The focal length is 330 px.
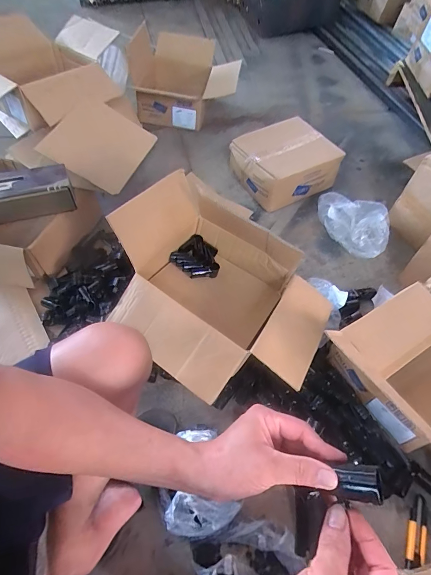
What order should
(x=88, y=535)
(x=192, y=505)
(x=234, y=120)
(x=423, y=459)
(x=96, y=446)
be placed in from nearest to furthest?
(x=96, y=446)
(x=88, y=535)
(x=192, y=505)
(x=423, y=459)
(x=234, y=120)

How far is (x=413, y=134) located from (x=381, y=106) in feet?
0.740

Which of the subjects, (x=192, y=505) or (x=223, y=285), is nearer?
(x=192, y=505)

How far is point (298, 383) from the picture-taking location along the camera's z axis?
711 mm

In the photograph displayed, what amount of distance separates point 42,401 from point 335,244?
990 millimetres

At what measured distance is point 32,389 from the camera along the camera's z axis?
356 mm

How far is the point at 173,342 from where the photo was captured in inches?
28.21

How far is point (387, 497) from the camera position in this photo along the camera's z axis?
0.693 meters

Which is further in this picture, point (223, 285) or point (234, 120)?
point (234, 120)

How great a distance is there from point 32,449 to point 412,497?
75.9 cm

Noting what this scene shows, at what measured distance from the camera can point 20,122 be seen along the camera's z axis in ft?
4.350

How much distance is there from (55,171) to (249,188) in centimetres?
64.0

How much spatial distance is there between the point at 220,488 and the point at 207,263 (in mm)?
633

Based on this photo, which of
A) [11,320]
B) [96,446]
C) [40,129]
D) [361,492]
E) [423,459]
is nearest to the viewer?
[361,492]

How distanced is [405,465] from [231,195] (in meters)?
0.961

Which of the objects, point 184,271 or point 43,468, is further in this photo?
point 184,271

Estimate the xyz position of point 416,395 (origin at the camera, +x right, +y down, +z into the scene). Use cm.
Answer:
(49.2, 26.3, 80.9)

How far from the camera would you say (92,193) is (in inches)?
42.14

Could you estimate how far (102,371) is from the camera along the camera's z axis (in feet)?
1.338

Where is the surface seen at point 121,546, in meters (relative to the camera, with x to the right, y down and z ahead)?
(-0.183, 0.507, 0.641)

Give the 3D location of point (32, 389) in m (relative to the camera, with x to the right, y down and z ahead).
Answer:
(-0.199, 0.110, 0.356)

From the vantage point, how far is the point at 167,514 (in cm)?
59.9

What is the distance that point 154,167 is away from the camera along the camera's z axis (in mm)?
1395
